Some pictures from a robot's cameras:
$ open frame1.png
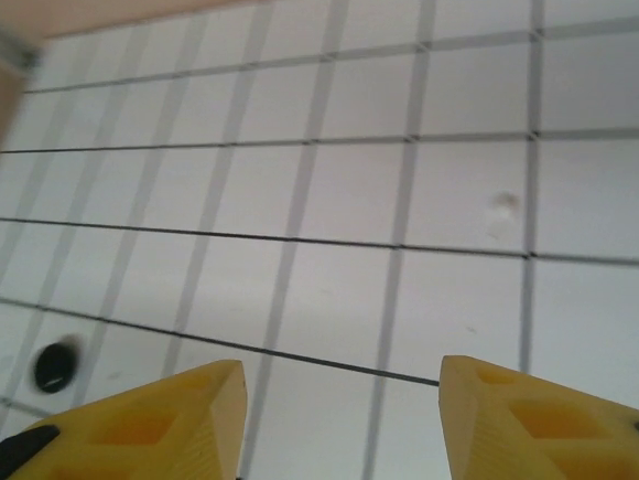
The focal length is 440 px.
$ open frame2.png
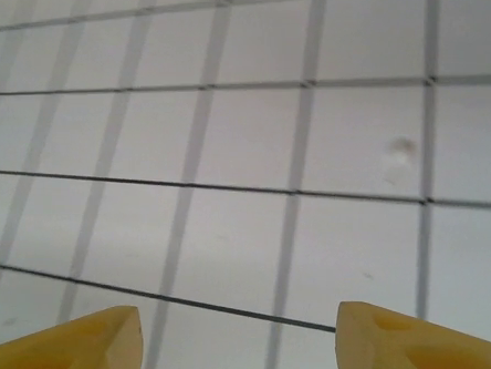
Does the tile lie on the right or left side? right
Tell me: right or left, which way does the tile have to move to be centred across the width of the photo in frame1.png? left
